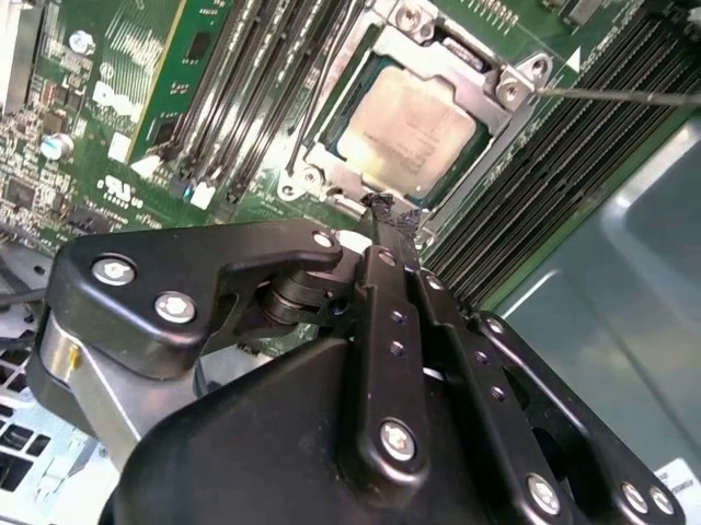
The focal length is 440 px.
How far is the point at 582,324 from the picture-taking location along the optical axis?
6.71 inches

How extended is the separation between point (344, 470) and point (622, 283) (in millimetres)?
146

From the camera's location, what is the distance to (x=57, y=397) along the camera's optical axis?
80 millimetres

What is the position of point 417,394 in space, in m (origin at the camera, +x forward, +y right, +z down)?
(0.074, 0.012, 0.023)

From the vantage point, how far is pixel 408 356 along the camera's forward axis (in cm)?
8.3

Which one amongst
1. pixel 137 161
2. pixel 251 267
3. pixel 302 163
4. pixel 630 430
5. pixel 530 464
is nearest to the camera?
pixel 530 464

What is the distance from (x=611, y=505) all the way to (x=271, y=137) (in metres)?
0.16

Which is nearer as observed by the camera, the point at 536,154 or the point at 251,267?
the point at 251,267

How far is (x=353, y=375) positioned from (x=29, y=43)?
0.571 feet

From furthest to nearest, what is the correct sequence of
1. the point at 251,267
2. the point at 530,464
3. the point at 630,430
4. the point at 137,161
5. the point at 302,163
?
the point at 302,163, the point at 137,161, the point at 630,430, the point at 251,267, the point at 530,464

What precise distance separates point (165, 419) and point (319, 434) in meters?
0.02

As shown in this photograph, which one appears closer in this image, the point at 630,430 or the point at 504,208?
the point at 630,430

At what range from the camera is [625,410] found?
13.9cm

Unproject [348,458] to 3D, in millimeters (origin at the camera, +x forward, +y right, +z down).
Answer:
(61, 0, 28)

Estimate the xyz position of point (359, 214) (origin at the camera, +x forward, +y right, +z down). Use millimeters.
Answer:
(189, 5, -20)

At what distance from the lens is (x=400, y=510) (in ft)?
0.20

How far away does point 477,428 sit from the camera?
0.08m

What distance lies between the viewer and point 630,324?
0.15 m

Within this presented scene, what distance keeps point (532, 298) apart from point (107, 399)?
0.18 metres

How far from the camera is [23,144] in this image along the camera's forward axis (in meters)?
0.18

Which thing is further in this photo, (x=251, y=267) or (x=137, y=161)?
(x=137, y=161)

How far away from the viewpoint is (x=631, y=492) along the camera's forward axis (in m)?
0.08
